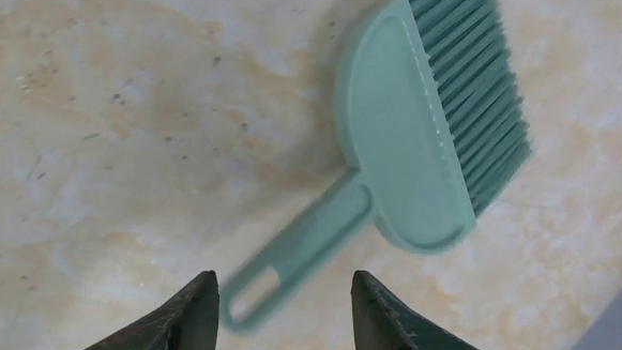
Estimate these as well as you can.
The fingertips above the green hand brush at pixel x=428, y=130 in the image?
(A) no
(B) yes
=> (A) no
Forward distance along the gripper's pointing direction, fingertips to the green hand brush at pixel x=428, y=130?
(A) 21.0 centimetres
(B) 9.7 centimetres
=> (B) 9.7 centimetres
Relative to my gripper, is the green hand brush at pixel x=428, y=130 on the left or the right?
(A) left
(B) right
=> (B) right
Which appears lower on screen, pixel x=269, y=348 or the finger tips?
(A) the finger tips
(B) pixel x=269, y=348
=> (B) pixel x=269, y=348
